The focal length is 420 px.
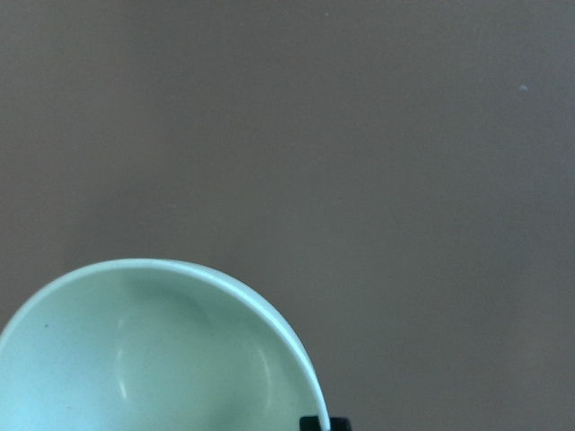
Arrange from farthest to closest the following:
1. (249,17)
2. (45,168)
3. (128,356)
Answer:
1. (45,168)
2. (249,17)
3. (128,356)

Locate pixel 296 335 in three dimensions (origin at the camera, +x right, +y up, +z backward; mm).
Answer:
(4, -62, -212)

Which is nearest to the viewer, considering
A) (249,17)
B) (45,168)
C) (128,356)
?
(128,356)

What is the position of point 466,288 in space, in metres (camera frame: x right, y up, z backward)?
(0.083, -0.035, -0.193)

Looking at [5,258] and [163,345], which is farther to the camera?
[5,258]

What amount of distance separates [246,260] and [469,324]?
0.367 ft

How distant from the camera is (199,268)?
197mm

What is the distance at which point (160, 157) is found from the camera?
0.224m

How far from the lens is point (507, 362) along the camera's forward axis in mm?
191

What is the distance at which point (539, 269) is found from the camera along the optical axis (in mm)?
185

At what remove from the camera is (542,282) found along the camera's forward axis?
18.5 centimetres

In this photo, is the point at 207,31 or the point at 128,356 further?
the point at 207,31

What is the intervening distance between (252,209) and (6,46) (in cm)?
17.8

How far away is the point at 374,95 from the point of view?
19.7cm

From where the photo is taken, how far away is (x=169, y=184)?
22.4 cm

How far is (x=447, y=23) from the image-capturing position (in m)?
0.188

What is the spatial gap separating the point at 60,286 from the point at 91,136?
0.100 m

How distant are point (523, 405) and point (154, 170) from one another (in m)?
0.216

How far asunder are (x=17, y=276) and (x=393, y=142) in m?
0.232

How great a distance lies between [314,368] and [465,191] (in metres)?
0.114

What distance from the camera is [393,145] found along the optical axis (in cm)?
19.6

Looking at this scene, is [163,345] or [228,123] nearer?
[163,345]

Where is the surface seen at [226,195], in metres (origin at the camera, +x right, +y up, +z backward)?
(-0.032, 0.010, -0.217)
